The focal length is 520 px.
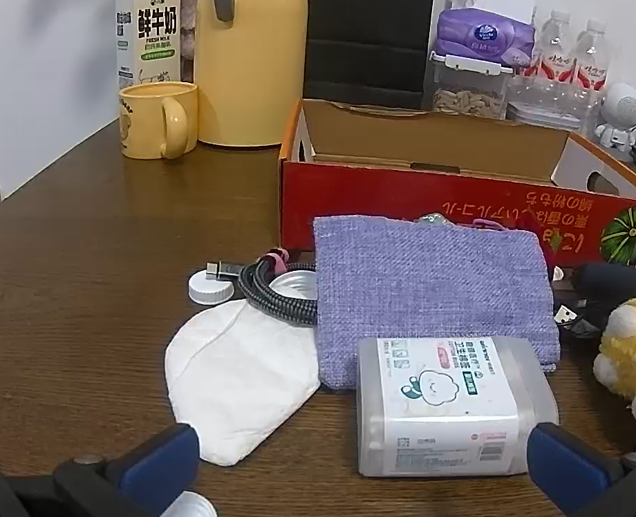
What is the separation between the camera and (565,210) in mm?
362

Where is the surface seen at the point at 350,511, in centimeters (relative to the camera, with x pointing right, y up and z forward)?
(1.2, -10.4, 19.5)

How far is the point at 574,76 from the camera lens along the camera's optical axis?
0.725 m

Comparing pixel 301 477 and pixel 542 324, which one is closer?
pixel 301 477

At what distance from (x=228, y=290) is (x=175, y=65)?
1.546 ft

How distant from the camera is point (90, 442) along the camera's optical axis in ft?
0.715

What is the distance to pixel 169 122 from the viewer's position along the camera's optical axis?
0.520m

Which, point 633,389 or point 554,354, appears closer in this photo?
point 633,389

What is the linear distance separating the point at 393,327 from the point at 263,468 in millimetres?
100

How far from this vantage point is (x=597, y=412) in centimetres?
24.5

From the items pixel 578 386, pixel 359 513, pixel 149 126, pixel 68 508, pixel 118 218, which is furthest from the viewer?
pixel 149 126

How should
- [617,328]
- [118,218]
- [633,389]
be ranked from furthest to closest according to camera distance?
[118,218] → [617,328] → [633,389]

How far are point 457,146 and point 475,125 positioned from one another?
3.2 cm

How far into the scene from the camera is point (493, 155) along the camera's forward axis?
0.572 m

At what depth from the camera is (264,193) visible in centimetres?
49.2

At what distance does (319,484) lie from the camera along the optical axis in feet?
0.680

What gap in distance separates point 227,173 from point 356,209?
8.49 inches

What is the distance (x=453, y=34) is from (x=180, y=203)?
44.0 centimetres

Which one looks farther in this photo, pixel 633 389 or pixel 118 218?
pixel 118 218

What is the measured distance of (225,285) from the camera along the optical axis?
0.323 metres

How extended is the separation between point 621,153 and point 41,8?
1059 mm

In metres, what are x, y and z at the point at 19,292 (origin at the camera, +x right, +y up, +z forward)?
(-0.214, -0.020, 0.326)

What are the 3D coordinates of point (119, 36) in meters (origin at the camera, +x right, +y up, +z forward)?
(-0.279, 0.311, 0.637)
